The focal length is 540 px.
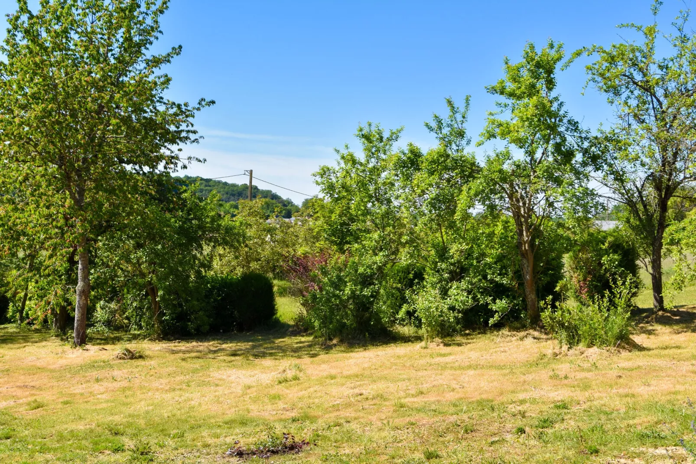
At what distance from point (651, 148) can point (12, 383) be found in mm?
15487

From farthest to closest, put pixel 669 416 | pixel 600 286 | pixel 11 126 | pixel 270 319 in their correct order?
pixel 270 319 → pixel 600 286 → pixel 11 126 → pixel 669 416

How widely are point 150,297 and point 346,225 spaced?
811 cm

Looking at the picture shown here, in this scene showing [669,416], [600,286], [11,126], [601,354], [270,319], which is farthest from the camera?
[270,319]

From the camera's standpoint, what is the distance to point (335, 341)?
14.9 m

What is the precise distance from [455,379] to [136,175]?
10.00 metres

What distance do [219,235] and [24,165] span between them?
5811mm

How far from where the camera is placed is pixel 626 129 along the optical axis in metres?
14.1

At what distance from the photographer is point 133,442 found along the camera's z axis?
639 cm

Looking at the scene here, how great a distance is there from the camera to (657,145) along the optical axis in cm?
1351

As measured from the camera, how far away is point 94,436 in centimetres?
672

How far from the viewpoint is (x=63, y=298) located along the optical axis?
51.7 ft

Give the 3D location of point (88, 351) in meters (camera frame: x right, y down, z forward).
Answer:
(-6.86, 3.17, 14.20)

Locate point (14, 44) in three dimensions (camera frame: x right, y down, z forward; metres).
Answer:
(-8.21, -4.61, 13.20)

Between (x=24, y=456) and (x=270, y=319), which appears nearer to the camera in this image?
(x=24, y=456)

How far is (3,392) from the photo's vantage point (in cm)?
982

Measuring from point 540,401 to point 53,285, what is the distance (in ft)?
46.8

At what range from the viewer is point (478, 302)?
14.5 metres

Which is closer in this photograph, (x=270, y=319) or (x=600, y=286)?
(x=600, y=286)

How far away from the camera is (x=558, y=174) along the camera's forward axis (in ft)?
41.3

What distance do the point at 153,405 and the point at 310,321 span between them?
24.7 feet

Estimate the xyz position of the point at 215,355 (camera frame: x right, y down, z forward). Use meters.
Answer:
(-3.36, 3.13, 13.62)

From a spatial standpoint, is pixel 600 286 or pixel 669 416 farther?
pixel 600 286
